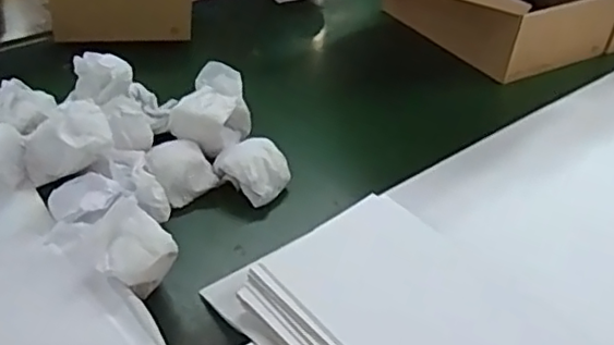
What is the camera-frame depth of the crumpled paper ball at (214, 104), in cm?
95.1
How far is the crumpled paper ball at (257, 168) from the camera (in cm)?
88.2
